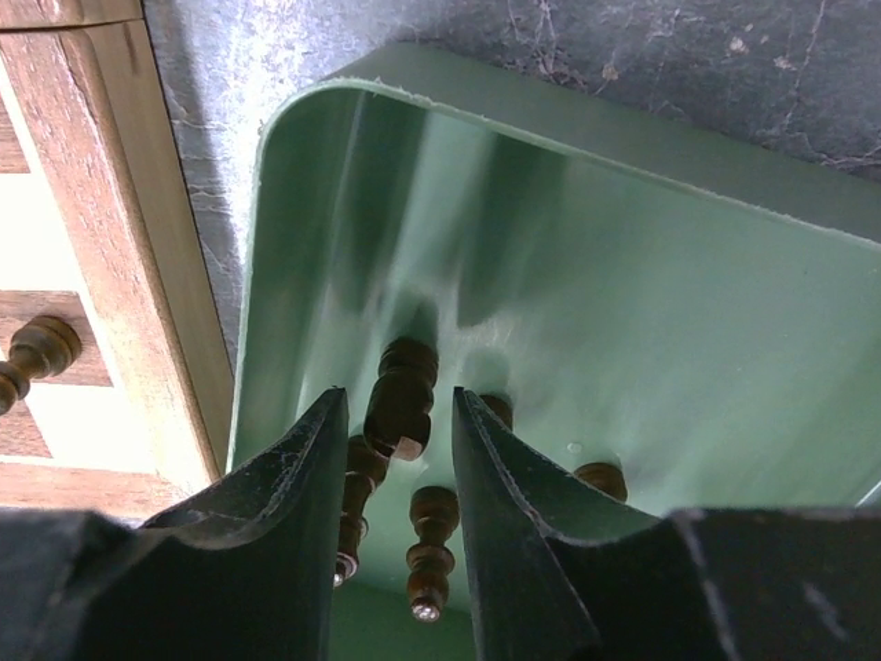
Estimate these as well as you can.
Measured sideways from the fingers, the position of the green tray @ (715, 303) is 8.2 centimeters to the right.
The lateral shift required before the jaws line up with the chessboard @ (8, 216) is 9.1 centimeters to the left.
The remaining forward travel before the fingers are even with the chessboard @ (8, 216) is 2.8 centimeters.
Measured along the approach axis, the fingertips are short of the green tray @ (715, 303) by 2.0 centimeters.
